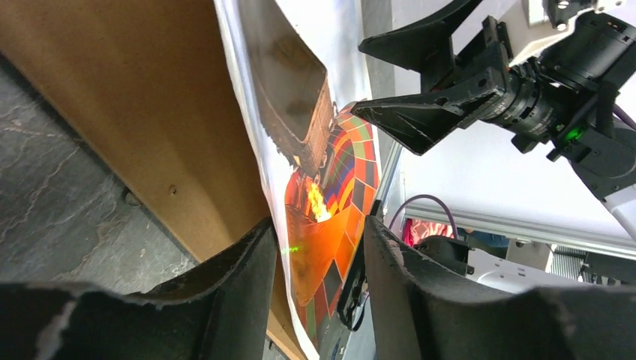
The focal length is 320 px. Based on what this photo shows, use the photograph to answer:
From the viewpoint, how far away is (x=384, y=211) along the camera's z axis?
0.591 meters

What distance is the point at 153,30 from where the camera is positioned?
12.7 centimetres

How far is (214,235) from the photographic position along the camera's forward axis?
0.178 metres

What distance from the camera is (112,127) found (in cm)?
11.9

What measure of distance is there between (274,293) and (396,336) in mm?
188

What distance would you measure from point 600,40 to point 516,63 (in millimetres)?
80

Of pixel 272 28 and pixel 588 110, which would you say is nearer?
pixel 272 28

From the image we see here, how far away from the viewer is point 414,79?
23.79 inches

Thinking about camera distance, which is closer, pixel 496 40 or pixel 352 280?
pixel 496 40

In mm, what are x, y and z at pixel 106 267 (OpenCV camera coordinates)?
(-85, 34, 126)

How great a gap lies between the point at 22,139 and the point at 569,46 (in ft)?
1.223

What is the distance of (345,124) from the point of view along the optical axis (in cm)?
33.8

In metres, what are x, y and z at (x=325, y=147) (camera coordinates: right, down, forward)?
(0.002, -0.031, 0.300)

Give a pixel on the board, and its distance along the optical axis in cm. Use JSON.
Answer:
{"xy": [150, 112], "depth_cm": 13.2}

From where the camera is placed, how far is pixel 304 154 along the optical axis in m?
0.265

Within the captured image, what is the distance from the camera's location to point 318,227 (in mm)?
313

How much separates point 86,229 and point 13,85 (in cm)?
5.2

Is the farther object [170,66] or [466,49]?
[466,49]
